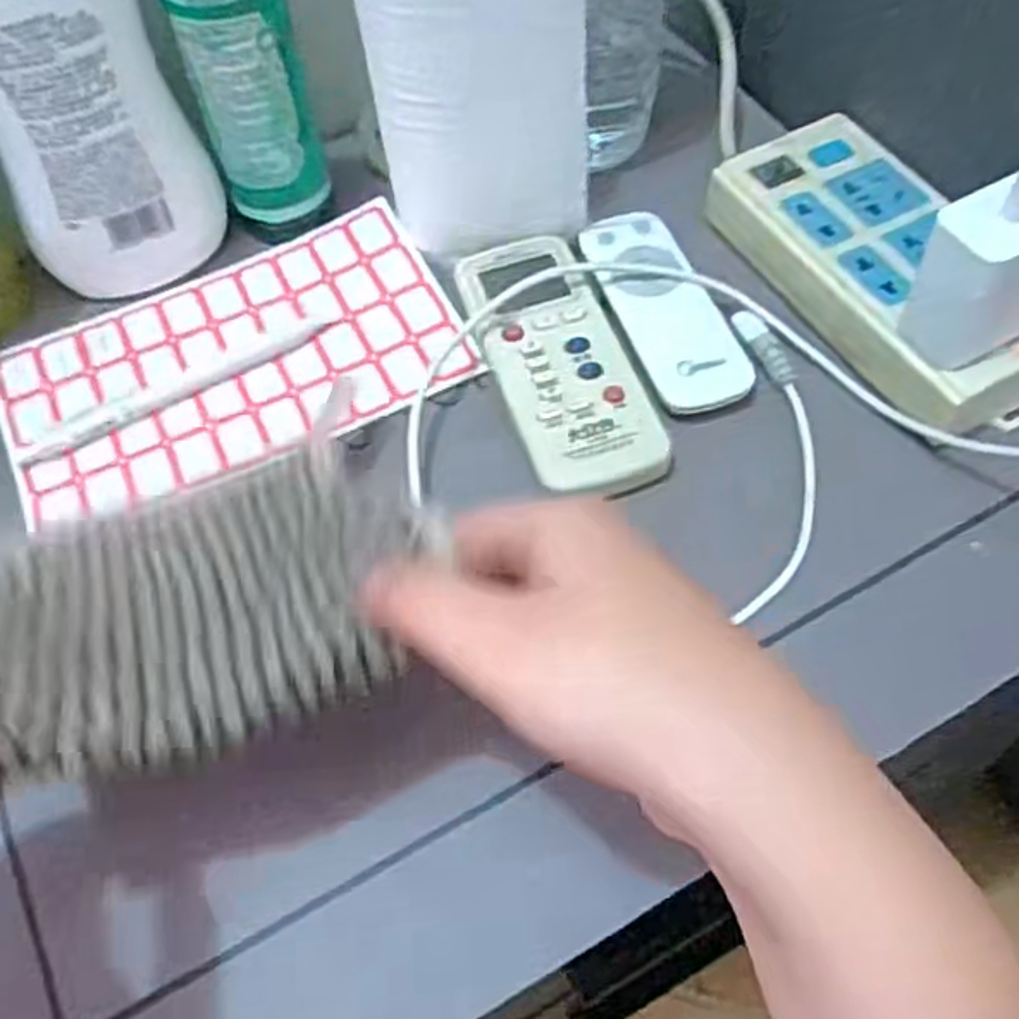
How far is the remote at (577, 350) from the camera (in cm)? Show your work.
Opposite edges: (506, 243), (620, 493)
Actual size parallel to the image plane: about 11.7 cm
Apparent size = sqrt((620 - 506)^2 + (493 - 243)^2) = 275 px
Focal length: about 1000 px
Depth = focal length * actual size / apparent size = 1000 * 11.7 / 275 = 42.5 cm
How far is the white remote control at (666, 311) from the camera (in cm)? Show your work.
Opposite edges: (618, 216), (721, 409)
Actual size parallel to the image plane: about 9.6 cm
Apparent size = sqrt((721 - 618)^2 + (409 - 216)^2) = 219 px
Depth = focal length * actual size / apparent size = 1000 * 9.6 / 219 = 43.8 cm
